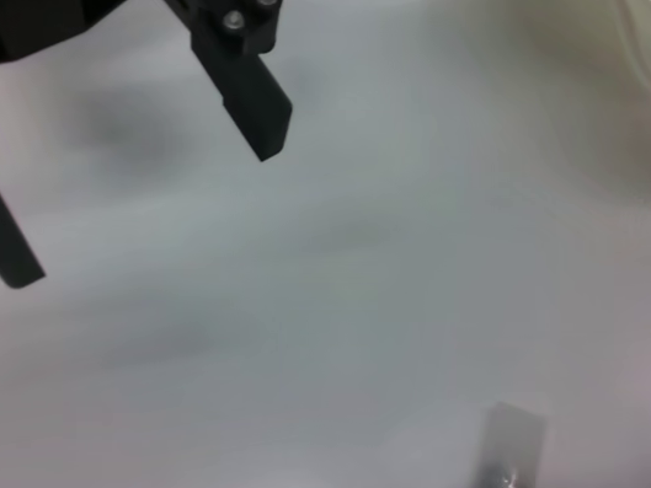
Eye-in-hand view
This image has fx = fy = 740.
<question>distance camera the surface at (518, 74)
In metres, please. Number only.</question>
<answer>0.259</answer>
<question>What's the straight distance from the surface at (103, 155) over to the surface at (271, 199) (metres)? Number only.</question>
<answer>0.062</answer>
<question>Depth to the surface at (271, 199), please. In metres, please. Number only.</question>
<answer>0.246</answer>
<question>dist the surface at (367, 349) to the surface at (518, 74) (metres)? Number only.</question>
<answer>0.111</answer>
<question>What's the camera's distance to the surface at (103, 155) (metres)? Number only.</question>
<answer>0.256</answer>
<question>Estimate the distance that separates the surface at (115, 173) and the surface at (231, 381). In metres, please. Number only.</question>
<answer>0.084</answer>
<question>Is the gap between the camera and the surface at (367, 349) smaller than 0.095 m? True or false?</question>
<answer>False</answer>
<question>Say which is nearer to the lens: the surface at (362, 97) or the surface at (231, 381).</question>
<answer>surface at (231, 381)</answer>
